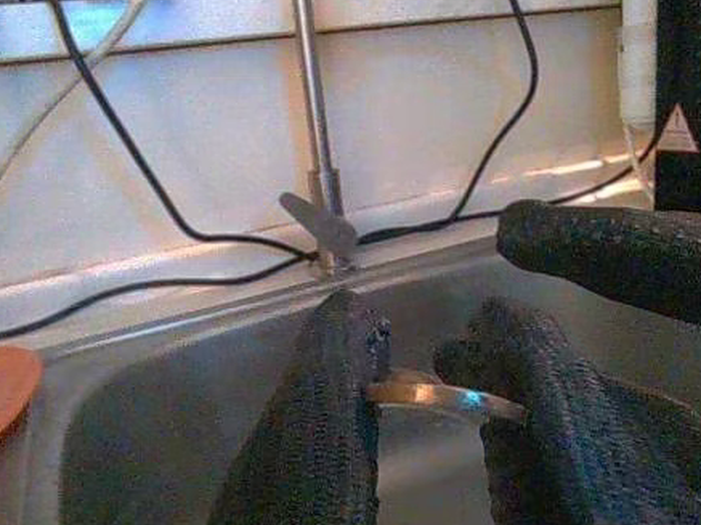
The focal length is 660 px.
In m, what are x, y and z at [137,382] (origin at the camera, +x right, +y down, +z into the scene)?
(-0.147, 0.084, 0.452)

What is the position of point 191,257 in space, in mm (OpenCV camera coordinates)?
(-136, -4, 562)

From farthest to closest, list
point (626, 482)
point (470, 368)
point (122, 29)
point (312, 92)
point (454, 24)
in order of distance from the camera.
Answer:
point (454, 24)
point (312, 92)
point (122, 29)
point (470, 368)
point (626, 482)

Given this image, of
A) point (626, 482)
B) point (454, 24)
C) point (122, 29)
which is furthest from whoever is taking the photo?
point (454, 24)

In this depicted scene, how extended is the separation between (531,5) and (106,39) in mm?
408

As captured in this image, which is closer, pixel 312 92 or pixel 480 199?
pixel 312 92

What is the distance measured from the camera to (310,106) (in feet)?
1.74

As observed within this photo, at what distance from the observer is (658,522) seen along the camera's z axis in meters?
0.06

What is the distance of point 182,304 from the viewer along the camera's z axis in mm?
536

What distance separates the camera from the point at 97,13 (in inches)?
18.62

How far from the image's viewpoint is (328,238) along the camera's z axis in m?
0.53

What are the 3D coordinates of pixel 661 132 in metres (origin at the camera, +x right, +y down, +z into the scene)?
(0.285, -0.119, 0.588)

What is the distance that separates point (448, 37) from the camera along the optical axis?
0.63 metres

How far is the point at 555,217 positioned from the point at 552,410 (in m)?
0.11

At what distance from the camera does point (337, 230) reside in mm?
527

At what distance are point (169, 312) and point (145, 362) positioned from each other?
0.238ft

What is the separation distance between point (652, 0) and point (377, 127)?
0.885 ft

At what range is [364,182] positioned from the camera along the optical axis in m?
0.63

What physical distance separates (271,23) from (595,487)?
53.3 cm

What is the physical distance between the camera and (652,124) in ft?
1.99

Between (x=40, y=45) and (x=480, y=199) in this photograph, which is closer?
(x=40, y=45)
